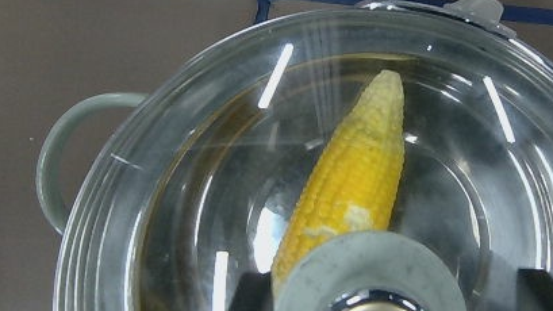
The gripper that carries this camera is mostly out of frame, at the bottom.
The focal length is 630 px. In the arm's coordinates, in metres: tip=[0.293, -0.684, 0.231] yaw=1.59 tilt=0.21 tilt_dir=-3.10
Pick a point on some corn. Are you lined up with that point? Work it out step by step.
Corn: pixel (348, 195)
Spot straight below the gripper: (382, 255)
Gap right in the picture ~ -0.012 m
Gap up in the picture ~ 0.013 m
Picture right, in the arm's axes = (cos(yaw), sin(yaw)) = (cos(1.59), sin(1.59)) = (-0.019, 1.000)
Picture up, in the arm's axes = (-sin(yaw), cos(yaw)) = (-1.000, -0.019)
Move = gap right * picture right + gap up * picture up = -0.012 * (-0.019, 1.000) + 0.013 * (-1.000, -0.019) = (-0.013, -0.012) m
Target = tip + move = (0.293, -0.684) + (-0.013, -0.012) = (0.280, -0.696) m
Length of the move = sqrt((-0.013)**2 + (-0.012)**2) = 0.018 m
Lined up (within 0.02 m)? 0.018 < 0.02, so yes
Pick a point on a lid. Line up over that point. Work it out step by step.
Lid: pixel (515, 180)
Spot straight below the gripper: (382, 255)
Gap right in the picture ~ 0.078 m
Gap up in the picture ~ 0.015 m
Picture right, in the arm's axes = (cos(yaw), sin(yaw)) = (cos(1.59), sin(1.59)) = (-0.019, 1.000)
Picture up, in the arm's axes = (-sin(yaw), cos(yaw)) = (-1.000, -0.019)
Move = gap right * picture right + gap up * picture up = 0.078 * (-0.019, 1.000) + 0.015 * (-1.000, -0.019) = (-0.016, 0.078) m
Target = tip + move = (0.293, -0.684) + (-0.016, 0.078) = (0.277, -0.606) m
Length of the move = sqrt((-0.016)**2 + 0.078**2) = 0.080 m
Lined up before the move (within 0.02 m)? 0.080 >= 0.02, so no
